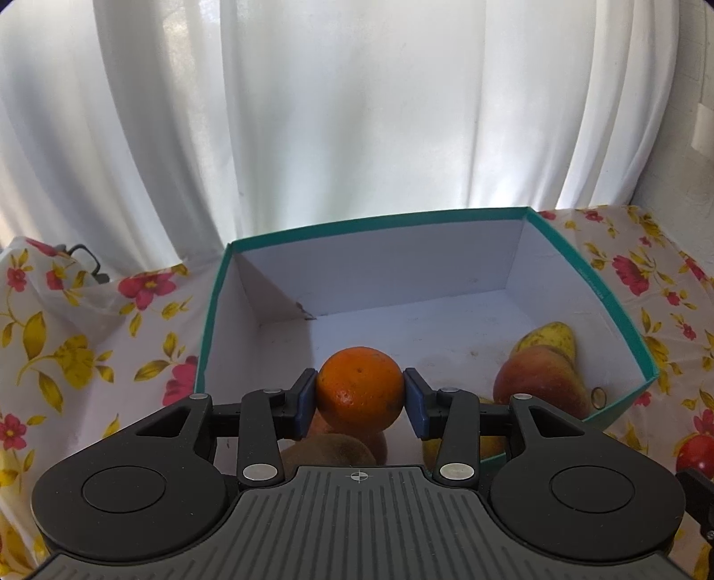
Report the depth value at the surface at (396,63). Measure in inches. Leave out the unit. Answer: 11.9
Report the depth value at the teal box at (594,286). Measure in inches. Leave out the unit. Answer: 8.5
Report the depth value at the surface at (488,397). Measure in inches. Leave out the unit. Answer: 10.4
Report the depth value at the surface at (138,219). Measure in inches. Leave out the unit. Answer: 15.7
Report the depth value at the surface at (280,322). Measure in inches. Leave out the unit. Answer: 13.4
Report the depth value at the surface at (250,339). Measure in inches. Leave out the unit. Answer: 11.9
